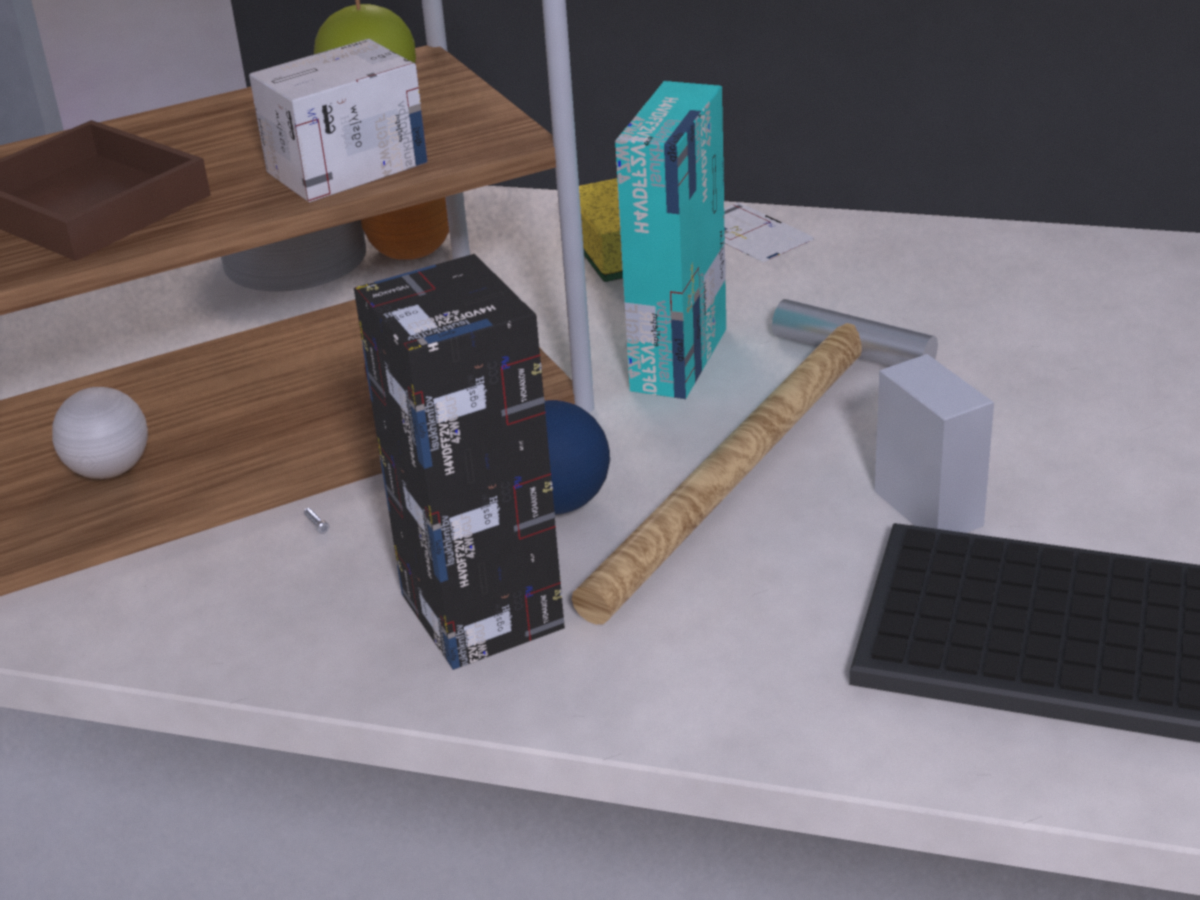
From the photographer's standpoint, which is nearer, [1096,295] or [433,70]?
[433,70]

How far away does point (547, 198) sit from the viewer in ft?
4.581

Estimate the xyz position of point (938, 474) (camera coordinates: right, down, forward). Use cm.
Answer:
(18.9, 1.4, 96.6)

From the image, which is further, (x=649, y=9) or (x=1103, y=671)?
(x=649, y=9)

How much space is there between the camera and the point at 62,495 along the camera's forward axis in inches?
41.85

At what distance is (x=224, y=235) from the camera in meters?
0.957

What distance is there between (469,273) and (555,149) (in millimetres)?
181

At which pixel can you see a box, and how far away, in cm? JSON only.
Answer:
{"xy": [464, 455], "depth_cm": 85.9}

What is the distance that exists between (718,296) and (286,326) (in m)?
0.306

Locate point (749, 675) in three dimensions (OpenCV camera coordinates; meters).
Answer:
(0.079, 0.119, 0.909)

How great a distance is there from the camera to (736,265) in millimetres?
1284

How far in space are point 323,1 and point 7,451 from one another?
2.194 feet

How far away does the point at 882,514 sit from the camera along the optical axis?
1.019 m

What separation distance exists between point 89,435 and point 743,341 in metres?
0.439

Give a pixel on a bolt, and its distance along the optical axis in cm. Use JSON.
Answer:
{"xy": [317, 521], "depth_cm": 103.6}

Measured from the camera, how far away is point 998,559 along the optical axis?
0.952m

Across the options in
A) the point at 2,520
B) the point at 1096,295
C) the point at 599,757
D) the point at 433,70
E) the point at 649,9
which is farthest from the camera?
the point at 649,9

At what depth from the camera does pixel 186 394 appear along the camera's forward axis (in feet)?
3.783

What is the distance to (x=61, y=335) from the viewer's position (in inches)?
49.43
